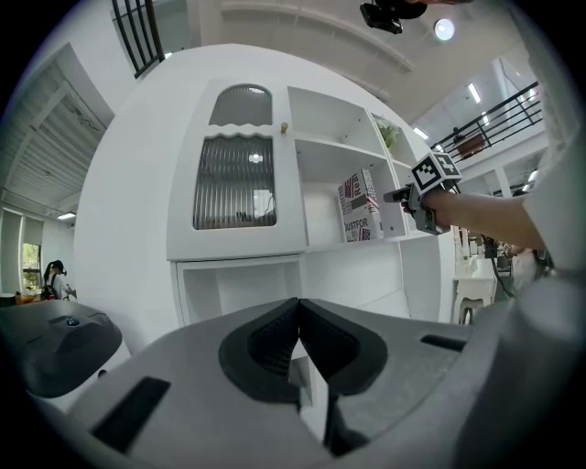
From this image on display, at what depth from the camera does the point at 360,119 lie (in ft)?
1.75

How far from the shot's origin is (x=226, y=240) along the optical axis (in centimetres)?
25.9

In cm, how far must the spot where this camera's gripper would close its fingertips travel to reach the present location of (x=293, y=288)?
27.1

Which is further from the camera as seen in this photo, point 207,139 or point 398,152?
point 398,152

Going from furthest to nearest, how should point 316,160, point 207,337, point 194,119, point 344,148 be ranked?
point 316,160 → point 344,148 → point 194,119 → point 207,337

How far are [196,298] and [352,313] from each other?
35.8 cm

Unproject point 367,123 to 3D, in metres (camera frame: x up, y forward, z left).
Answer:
(0.512, 0.499, -0.338)

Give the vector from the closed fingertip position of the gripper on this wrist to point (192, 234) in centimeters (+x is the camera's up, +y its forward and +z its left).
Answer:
(5.1, 13.3, 21.5)

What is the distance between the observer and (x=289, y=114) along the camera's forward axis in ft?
1.14

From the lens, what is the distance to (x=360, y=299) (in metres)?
0.58

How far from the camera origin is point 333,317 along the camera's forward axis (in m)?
0.07

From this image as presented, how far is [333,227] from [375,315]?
554 millimetres

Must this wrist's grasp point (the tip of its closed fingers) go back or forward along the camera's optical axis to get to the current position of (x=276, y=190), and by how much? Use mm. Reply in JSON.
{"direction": "forward", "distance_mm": 191}

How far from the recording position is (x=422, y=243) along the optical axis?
0.56m

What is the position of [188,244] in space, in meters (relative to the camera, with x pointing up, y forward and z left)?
(-0.022, 0.237, 0.214)

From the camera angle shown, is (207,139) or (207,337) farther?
(207,139)

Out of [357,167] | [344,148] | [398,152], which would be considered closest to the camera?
[344,148]

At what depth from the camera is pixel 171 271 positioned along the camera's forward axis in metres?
0.23

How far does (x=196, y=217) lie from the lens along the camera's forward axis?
0.25 meters

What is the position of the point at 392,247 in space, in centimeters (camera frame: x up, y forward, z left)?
(-8.4, 68.7, -55.2)

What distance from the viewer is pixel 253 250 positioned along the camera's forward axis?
269 mm

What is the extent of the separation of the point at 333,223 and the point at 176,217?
56.3 centimetres

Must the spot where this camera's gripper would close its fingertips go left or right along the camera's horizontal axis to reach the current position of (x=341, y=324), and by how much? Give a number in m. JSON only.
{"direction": "right", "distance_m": 0.018}

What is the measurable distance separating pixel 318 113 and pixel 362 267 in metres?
0.77

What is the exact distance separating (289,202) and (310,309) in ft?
0.82

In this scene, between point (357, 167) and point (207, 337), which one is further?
point (357, 167)

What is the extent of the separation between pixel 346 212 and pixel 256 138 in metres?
0.42
